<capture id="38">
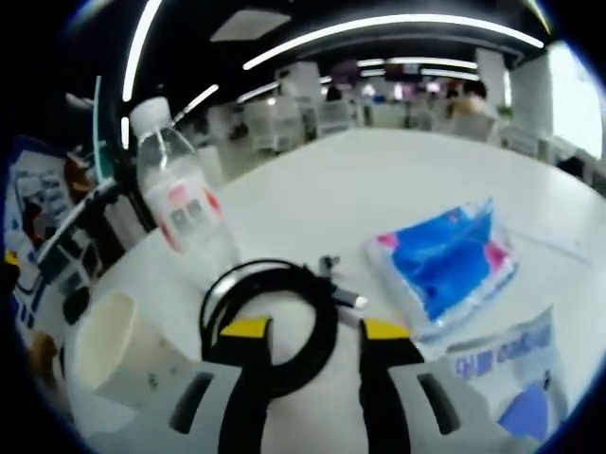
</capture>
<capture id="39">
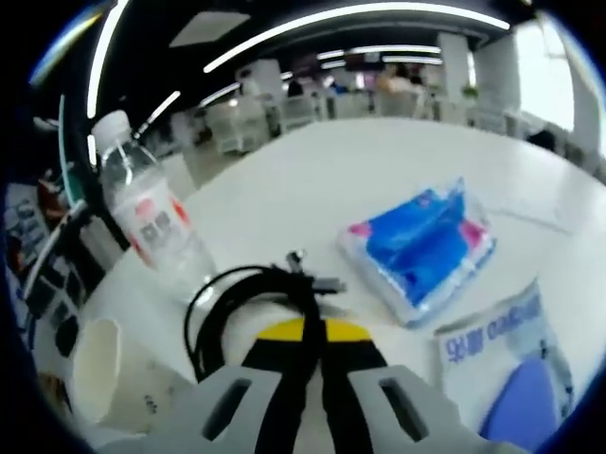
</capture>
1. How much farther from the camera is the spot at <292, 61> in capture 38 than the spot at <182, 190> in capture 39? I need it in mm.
1905
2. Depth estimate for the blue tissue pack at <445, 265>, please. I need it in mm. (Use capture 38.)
125
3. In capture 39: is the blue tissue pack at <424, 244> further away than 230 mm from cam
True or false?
false
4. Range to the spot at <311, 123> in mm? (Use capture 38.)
2871
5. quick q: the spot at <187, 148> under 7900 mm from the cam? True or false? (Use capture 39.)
true
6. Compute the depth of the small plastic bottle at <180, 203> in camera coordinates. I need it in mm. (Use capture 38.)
118
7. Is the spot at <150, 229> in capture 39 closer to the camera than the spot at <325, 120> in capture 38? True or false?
true
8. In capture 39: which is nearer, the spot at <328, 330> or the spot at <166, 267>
spot at <328, 330>
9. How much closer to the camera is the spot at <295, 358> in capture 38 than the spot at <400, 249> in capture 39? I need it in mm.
24
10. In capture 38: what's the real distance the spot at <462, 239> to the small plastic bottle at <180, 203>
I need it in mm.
212
